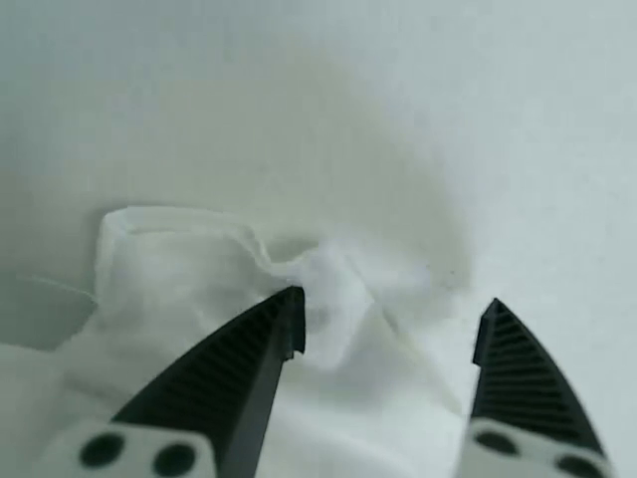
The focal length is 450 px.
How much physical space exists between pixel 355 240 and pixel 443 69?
0.050 meters

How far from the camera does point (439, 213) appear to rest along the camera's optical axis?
0.412 feet

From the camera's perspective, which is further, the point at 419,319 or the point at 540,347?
the point at 419,319

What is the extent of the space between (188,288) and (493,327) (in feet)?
0.273

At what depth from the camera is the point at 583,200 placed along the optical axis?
4.92 inches

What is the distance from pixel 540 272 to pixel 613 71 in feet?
0.184

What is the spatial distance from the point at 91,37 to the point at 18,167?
0.132 feet

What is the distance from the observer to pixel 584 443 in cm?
7.7

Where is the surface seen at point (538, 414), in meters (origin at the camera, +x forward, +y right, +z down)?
(0.084, 0.039, 0.033)

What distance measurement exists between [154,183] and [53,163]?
0.089 feet

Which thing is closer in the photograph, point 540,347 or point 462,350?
point 540,347

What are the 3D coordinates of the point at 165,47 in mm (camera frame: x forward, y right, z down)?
(113, -40, -48)

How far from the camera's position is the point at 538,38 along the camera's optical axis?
11.3 cm

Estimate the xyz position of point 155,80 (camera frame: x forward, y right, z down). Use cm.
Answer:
(11.5, -4.4, -4.1)

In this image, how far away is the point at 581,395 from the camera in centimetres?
14.2

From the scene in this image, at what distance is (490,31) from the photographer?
0.113 metres

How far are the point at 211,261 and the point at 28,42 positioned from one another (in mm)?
71

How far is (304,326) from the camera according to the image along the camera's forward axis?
131mm

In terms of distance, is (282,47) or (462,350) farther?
(462,350)

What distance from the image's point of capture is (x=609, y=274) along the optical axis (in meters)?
0.131

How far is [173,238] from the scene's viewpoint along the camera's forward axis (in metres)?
0.124
